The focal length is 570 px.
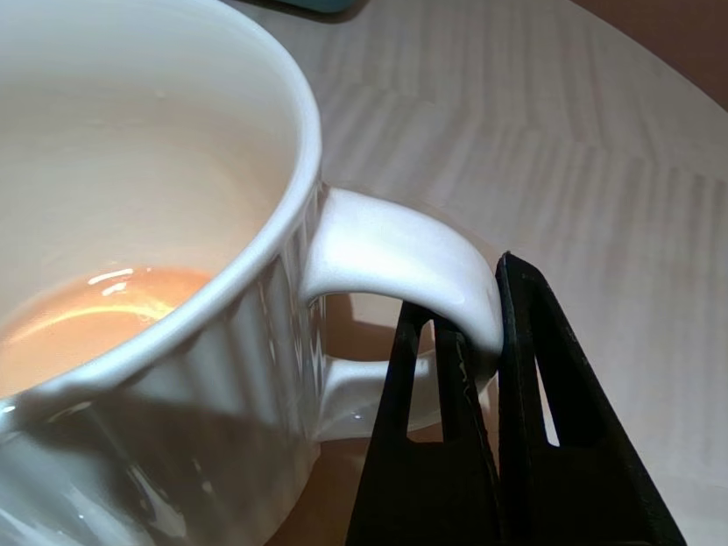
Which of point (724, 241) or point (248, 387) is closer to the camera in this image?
point (248, 387)

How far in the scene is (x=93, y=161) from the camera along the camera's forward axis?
13.9 centimetres

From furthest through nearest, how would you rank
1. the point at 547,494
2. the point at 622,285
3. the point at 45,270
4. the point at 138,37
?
the point at 622,285 > the point at 45,270 > the point at 138,37 > the point at 547,494

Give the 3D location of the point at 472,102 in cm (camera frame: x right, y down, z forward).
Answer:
(4.8, -7.4, 24.6)

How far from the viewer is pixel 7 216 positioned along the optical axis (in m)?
0.142

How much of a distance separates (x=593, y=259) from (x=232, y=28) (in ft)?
0.503

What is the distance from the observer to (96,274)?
0.162 metres

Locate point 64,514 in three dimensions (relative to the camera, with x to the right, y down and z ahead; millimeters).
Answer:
(-37, 30, 74)

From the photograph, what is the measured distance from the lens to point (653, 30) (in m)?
0.325

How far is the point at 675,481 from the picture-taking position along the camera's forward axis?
0.160 m

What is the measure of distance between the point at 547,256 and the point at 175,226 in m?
0.126

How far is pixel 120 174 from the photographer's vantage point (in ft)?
0.467

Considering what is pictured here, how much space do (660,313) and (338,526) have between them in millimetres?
134

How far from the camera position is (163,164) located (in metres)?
0.139

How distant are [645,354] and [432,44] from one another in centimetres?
16.9

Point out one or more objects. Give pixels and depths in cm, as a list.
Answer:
- little pale orange tea (93, 310): 16.0 cm
- cup (163, 412): 7.1 cm

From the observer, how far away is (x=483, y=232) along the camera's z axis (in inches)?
8.14

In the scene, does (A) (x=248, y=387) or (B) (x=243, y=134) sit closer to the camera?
(A) (x=248, y=387)
